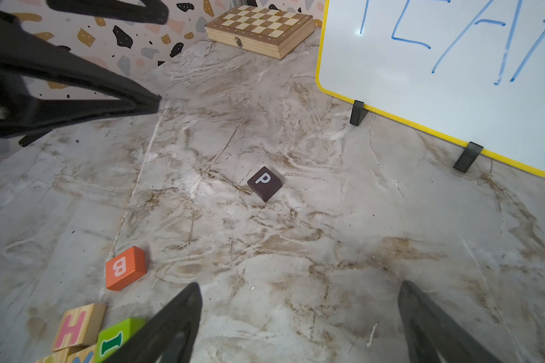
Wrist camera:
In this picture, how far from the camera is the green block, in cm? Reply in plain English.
It's roughly 18.2 centimetres from the lens.
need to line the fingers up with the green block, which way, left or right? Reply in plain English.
Looks like left.
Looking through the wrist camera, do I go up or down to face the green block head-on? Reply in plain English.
It has to go down to point at the green block.
